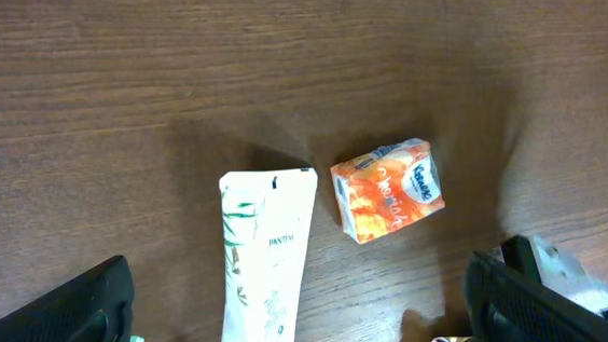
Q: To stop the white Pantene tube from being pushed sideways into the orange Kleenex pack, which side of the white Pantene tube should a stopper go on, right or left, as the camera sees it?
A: Right.
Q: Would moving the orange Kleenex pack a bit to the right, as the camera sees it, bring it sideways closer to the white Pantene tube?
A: No.
